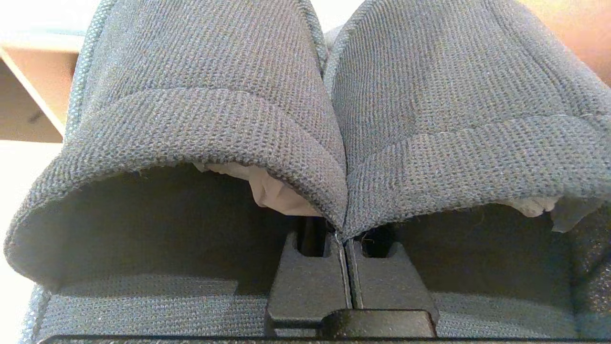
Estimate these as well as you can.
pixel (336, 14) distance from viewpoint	21.8 inches
